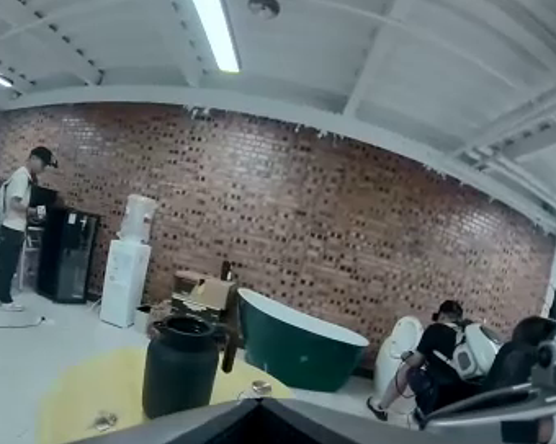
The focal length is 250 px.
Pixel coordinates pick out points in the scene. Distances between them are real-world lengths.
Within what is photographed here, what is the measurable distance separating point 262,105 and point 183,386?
2.752 metres

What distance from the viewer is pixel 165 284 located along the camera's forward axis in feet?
7.839

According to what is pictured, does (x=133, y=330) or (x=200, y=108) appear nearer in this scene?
(x=133, y=330)

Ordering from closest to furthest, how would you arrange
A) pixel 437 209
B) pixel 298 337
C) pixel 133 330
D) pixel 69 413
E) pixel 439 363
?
pixel 69 413, pixel 439 363, pixel 298 337, pixel 133 330, pixel 437 209

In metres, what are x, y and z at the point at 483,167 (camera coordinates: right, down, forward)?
(2.395, -0.771, 2.542)

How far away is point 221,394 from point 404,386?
162.7cm

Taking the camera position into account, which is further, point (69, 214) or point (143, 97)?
point (143, 97)

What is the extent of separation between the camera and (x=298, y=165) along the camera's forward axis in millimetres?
2549

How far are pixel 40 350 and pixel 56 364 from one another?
23.1 centimetres

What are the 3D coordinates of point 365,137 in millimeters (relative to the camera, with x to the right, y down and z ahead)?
(903, -904, 2576)

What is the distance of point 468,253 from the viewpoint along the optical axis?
245.7cm

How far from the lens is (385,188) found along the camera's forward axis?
252.7cm

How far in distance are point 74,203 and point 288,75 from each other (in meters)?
2.797

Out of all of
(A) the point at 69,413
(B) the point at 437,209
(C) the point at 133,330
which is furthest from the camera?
(B) the point at 437,209

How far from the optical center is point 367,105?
2668mm

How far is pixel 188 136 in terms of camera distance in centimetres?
262.0

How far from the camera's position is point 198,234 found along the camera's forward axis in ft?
8.087

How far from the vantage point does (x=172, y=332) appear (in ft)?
1.157

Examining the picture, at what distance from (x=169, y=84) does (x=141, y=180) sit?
1.234 meters

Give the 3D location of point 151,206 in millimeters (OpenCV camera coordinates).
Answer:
(-1207, -189, 2257)

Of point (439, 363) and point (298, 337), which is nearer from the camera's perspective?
point (439, 363)

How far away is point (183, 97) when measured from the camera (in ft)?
8.753

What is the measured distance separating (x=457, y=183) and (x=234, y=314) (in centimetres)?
285.8
